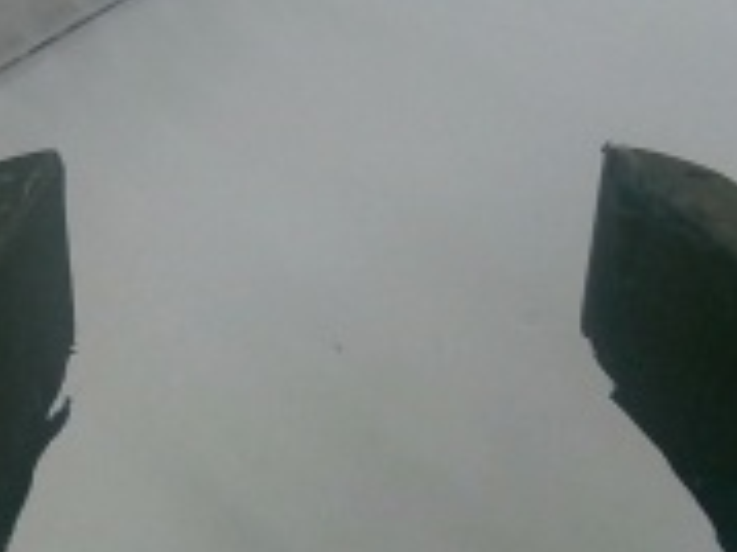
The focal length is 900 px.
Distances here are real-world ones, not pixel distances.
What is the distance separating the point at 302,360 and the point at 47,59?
14.6cm

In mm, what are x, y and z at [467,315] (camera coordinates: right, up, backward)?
(23, -9, -220)

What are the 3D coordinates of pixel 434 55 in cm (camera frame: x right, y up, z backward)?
(2.0, 7.0, -28.4)

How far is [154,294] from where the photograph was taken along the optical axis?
0.222 m

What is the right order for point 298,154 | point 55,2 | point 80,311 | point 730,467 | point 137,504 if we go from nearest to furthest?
point 730,467, point 137,504, point 80,311, point 298,154, point 55,2

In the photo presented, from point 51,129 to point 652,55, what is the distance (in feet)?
0.610

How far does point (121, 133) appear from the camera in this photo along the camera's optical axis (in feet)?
0.853

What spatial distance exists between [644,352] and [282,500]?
0.110m

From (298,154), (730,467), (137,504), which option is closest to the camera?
(730,467)

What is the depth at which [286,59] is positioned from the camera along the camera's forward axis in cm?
28.2

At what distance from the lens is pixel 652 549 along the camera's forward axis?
0.605 ft

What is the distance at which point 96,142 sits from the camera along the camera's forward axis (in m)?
0.257

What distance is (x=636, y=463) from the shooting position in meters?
0.196

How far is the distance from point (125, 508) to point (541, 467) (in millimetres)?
87

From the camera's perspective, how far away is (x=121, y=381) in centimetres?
20.6

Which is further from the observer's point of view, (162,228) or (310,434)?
(162,228)

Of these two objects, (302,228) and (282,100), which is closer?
(302,228)

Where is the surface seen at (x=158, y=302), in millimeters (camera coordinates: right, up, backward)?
(-53, -7, -220)

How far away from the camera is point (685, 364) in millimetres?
90

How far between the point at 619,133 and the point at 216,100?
11.8cm

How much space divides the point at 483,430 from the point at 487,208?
6.7 centimetres

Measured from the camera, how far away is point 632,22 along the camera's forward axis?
11.60 inches
